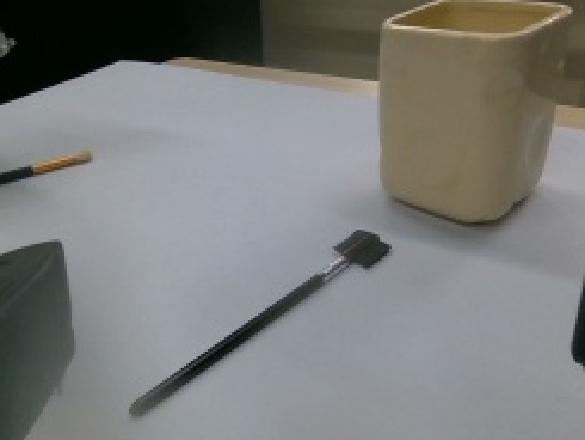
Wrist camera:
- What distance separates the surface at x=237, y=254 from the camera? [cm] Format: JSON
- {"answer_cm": 30.3}
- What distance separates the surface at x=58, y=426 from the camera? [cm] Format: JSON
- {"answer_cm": 21.0}
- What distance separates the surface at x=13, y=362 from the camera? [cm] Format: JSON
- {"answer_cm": 7.1}
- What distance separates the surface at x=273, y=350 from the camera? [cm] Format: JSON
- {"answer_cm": 23.8}
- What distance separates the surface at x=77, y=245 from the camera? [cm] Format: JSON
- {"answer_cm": 32.6}
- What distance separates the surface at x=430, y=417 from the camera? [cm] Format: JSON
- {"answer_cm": 20.2}
